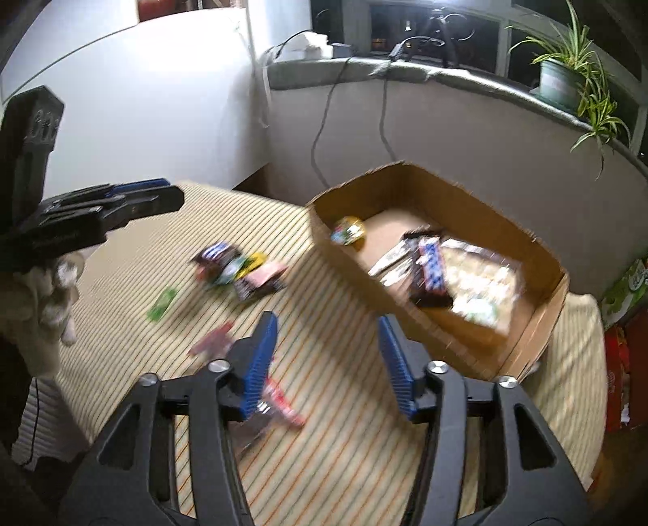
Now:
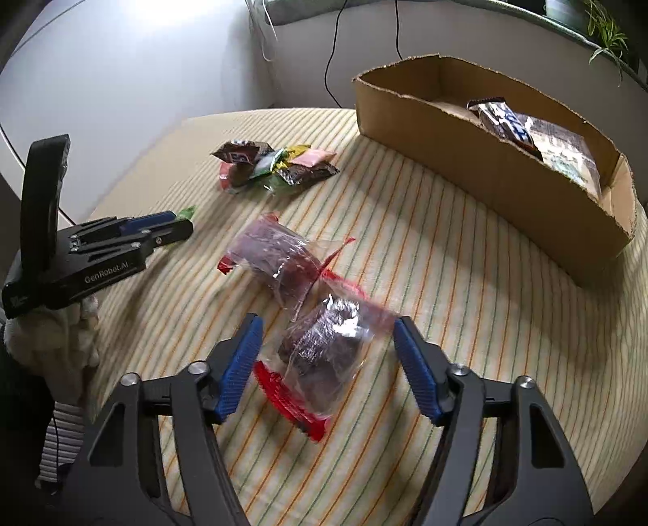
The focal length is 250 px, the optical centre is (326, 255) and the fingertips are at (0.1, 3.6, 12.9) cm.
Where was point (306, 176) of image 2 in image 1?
[259, 290]
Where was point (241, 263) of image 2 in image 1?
[203, 352]
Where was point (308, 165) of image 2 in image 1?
[261, 281]
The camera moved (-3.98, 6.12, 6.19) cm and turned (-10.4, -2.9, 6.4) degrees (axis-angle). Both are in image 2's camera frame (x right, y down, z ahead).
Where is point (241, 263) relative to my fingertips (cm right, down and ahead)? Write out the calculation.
In image 1: (203, 352)
Lens distortion: too large to triangulate
Depth ≈ 13.3 cm
Right of the camera ≈ -4.7 cm
Down from the camera ≈ 0.5 cm
From the fingertips = (right, down, depth) - fingertips = (-4.7, 0.5, 13.3) - (0.1, 3.6, 12.9) = (-4.8, -3.1, 0.4) cm
Between the fingers? no
